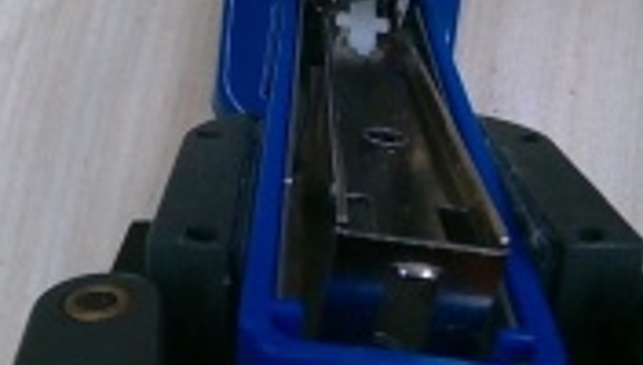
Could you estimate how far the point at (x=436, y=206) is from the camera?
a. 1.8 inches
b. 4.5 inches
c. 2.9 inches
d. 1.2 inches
c.
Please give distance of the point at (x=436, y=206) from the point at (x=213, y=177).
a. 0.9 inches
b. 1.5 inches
a.
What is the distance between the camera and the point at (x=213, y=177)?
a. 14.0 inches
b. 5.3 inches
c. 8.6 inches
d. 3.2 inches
d.
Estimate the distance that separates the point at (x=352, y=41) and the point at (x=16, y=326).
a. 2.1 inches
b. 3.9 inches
b.
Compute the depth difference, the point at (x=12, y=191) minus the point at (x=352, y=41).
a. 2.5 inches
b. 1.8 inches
a.
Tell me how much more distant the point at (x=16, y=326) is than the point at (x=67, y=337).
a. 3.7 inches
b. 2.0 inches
a.
